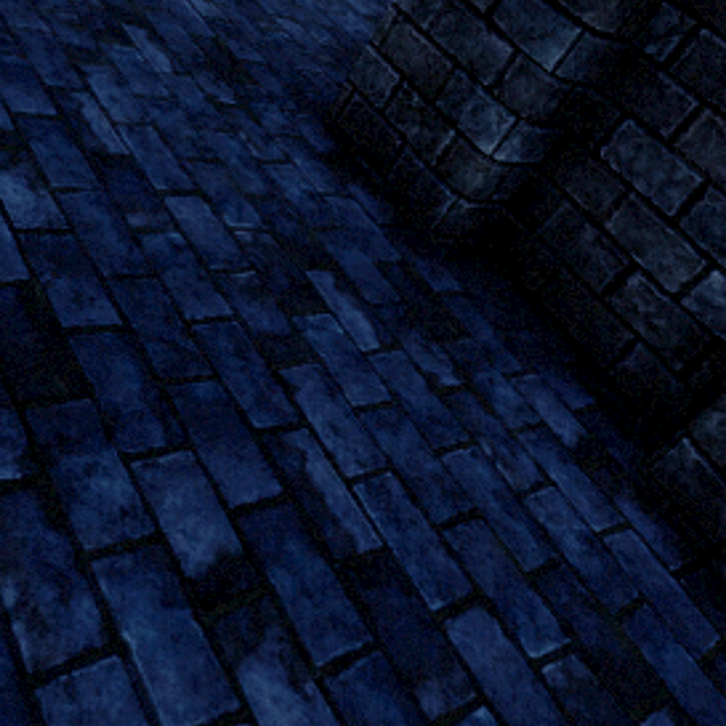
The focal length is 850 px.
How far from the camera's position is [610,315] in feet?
10.7

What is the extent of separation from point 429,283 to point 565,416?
64 centimetres

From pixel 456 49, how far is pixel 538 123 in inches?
16.9

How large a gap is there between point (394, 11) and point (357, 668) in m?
2.52

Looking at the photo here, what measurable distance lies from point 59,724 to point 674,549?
196 centimetres

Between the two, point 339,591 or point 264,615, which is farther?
point 339,591

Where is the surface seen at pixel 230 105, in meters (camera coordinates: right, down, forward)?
(-0.55, -1.07, 3.35)

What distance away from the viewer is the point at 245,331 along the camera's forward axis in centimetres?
243

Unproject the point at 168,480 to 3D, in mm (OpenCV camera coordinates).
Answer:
(-447, 255, 1933)

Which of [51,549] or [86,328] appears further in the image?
[86,328]

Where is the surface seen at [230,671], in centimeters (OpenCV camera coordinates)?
(-27, 58, 172)

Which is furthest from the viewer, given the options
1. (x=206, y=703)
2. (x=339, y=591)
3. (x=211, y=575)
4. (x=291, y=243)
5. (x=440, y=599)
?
(x=291, y=243)

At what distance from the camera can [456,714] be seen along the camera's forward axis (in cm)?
196

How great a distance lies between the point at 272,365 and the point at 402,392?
0.45 m

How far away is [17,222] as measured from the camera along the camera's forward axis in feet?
7.25

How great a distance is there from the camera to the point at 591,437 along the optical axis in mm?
3026

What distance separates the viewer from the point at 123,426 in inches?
77.1

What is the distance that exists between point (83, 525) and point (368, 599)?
26.4 inches

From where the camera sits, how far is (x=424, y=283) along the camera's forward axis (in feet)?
10.4

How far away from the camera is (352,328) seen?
2.72m

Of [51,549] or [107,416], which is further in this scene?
[107,416]

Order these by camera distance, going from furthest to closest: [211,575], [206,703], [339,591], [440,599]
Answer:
[440,599], [339,591], [211,575], [206,703]

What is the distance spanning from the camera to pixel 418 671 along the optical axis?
1979 millimetres
